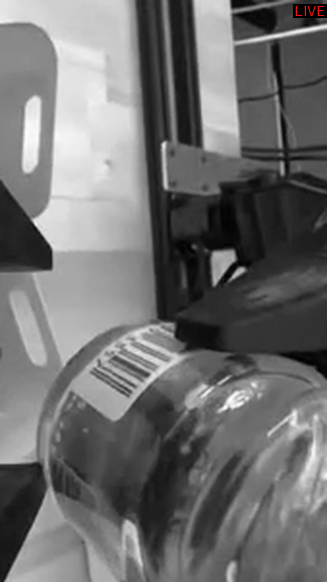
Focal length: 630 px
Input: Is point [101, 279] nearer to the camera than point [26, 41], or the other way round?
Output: point [26, 41]
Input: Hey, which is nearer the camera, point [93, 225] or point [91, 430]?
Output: point [91, 430]
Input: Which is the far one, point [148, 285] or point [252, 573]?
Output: point [148, 285]
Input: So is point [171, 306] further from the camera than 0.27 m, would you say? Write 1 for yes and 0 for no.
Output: 1
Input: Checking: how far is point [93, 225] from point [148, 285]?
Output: 0.092 m
